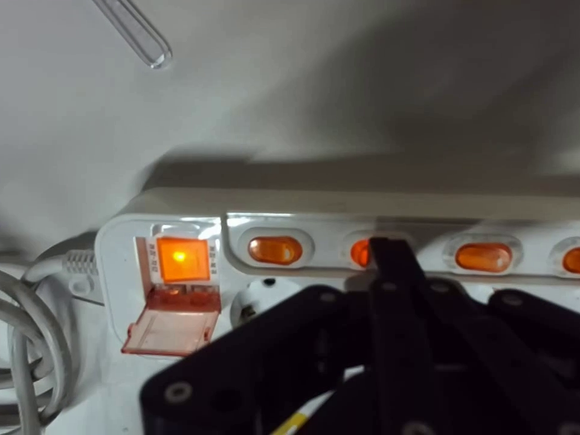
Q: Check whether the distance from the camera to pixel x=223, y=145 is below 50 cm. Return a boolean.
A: True
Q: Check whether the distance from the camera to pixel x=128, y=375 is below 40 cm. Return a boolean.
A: True
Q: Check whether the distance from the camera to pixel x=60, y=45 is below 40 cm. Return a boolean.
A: True
